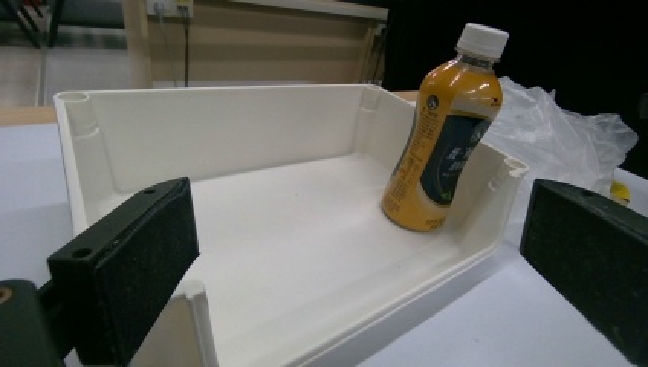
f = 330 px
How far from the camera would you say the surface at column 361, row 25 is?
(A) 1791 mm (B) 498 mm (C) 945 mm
(A) 1791 mm
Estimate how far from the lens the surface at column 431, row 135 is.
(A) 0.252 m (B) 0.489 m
(A) 0.252 m
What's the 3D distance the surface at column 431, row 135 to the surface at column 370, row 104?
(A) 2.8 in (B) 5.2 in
(B) 5.2 in
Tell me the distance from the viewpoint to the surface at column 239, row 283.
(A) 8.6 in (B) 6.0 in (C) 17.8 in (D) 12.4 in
(A) 8.6 in
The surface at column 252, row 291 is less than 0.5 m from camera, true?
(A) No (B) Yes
(B) Yes
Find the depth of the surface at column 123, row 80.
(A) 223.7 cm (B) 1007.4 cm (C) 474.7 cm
(A) 223.7 cm
